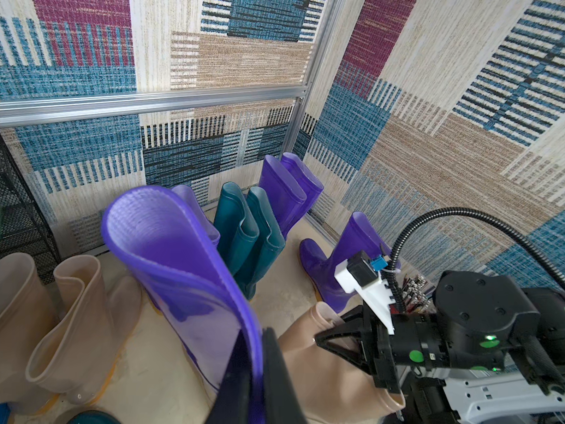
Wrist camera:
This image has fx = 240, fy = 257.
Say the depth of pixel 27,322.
Roughly 12 in from the viewpoint.

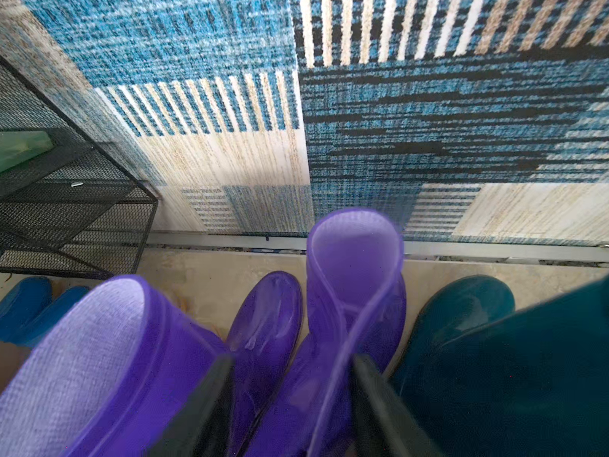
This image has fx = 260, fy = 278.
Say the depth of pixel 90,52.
Roughly 9 in from the viewpoint.

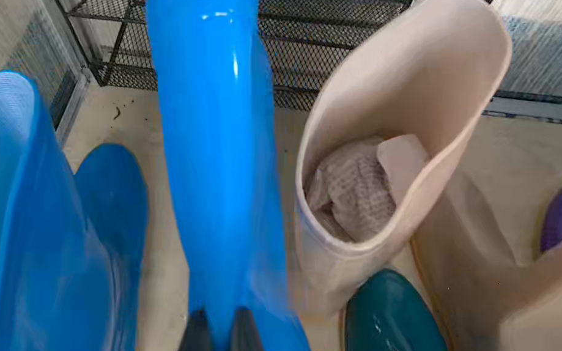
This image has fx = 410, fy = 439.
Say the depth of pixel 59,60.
Roughly 20 in from the viewpoint.

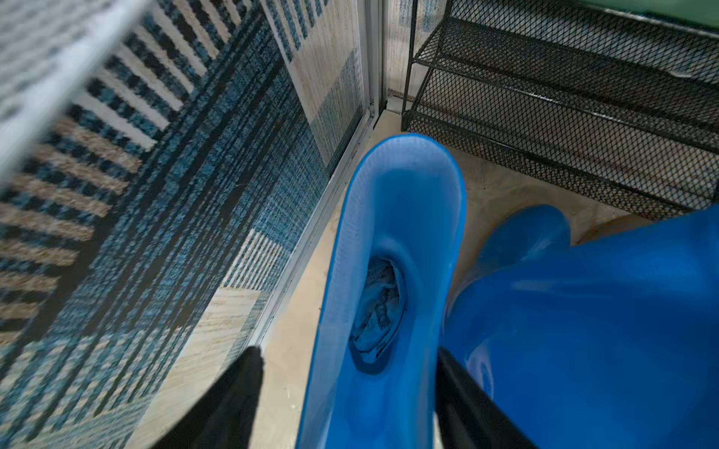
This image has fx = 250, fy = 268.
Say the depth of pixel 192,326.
Roughly 10 in from the viewpoint.

